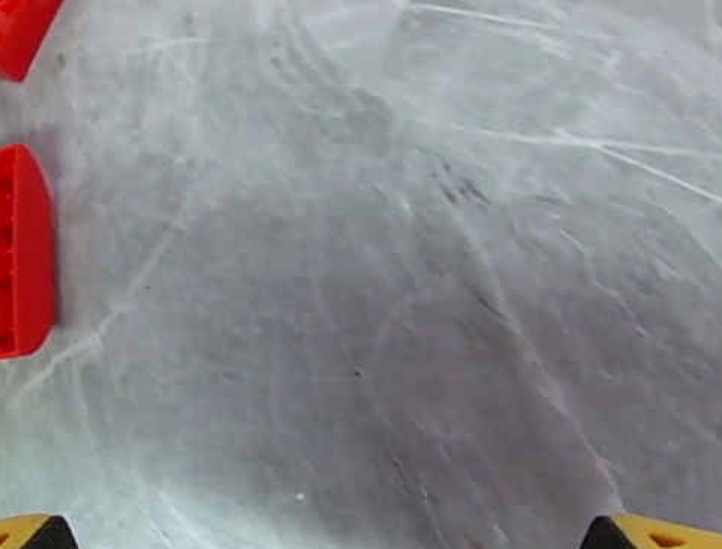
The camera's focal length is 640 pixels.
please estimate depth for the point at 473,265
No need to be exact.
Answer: 0.17 m
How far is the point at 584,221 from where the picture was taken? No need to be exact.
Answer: 0.16 m
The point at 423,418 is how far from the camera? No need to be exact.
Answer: 0.16 m
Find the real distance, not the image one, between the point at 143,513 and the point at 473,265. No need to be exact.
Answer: 0.11 m
